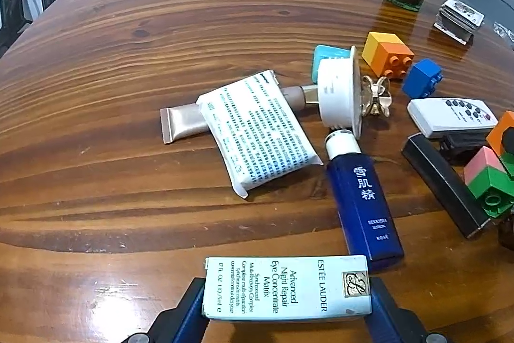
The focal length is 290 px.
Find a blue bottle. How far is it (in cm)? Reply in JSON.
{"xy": [369, 230], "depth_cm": 14.6}
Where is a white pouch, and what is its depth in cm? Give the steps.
Pixel: (256, 130)
Edge pixels: (219, 148), (294, 115)
Size in pixels = √((294 - 219)² + (148 - 115)²) = 82 px
True size ≈ 5.0 cm
Distance from the camera = focal length × true size / size in pixels = 290 × 5.0 / 82 = 17.7 cm
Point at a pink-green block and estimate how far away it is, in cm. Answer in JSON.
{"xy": [484, 158], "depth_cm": 17.2}
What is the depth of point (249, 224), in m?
0.165
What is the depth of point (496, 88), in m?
0.284
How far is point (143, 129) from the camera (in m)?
0.192
